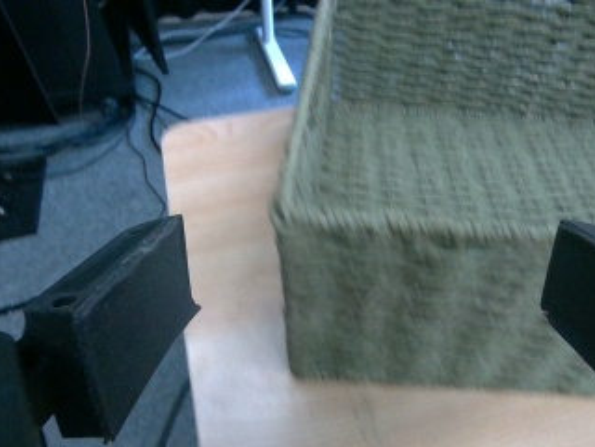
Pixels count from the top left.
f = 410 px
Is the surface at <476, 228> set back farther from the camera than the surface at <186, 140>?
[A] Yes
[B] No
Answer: B
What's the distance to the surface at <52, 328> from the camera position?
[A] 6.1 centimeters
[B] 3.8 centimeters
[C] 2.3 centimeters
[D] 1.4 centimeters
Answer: A
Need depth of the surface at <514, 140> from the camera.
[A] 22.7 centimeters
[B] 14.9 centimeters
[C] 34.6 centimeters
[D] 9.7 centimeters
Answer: C
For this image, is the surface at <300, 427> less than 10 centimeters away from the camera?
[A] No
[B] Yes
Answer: A
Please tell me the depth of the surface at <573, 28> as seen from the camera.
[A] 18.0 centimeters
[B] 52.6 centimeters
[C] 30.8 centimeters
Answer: C
